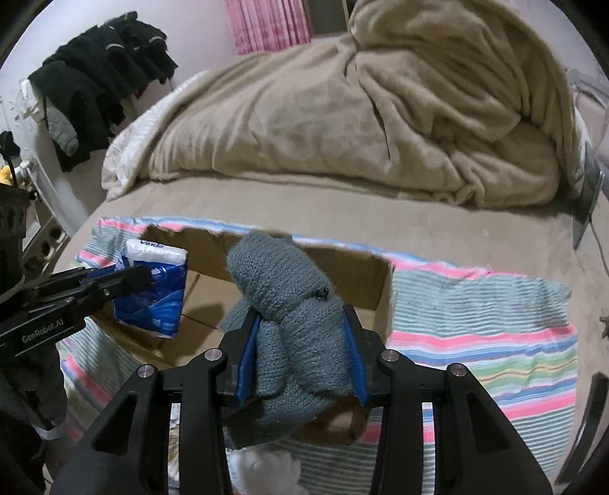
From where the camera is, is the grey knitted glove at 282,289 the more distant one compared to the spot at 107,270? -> nope
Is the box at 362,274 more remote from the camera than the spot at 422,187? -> nope
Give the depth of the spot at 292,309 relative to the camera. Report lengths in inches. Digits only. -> 3.9
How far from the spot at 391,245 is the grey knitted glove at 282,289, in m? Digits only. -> 0.219
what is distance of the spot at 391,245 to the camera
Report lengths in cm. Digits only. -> 28.1
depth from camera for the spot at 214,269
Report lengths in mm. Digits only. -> 234
